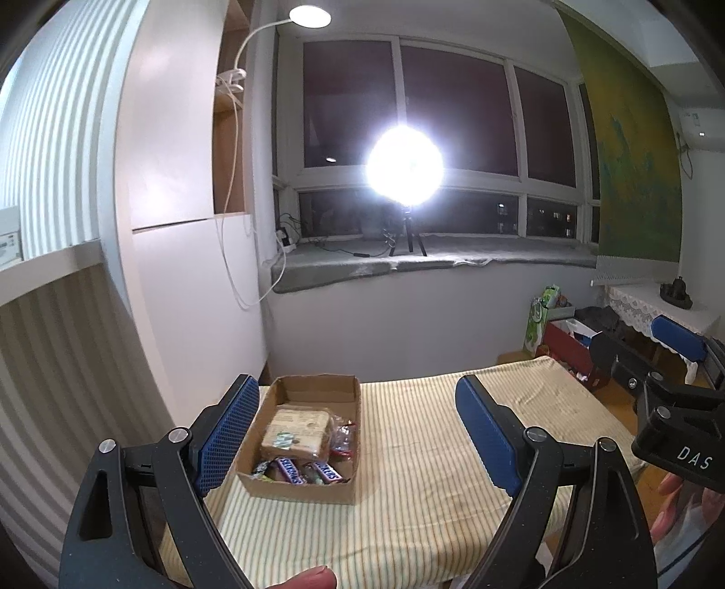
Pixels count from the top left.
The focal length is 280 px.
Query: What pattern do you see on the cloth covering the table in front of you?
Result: Thin stripes
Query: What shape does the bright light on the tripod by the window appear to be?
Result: Round
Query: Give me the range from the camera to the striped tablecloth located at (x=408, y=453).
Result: It's about 39.5 cm away.
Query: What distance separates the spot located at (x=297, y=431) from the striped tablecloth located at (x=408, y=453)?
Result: They're about 17.9 cm apart.
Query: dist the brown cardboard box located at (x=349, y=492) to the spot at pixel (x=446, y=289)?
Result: About 81.1 cm.
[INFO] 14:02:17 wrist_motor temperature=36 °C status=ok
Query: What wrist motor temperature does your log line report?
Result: 36 °C
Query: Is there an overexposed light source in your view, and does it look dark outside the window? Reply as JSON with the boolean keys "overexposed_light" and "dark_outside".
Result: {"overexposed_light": true, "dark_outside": true}
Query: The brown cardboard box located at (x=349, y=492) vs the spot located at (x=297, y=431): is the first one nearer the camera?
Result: Yes.
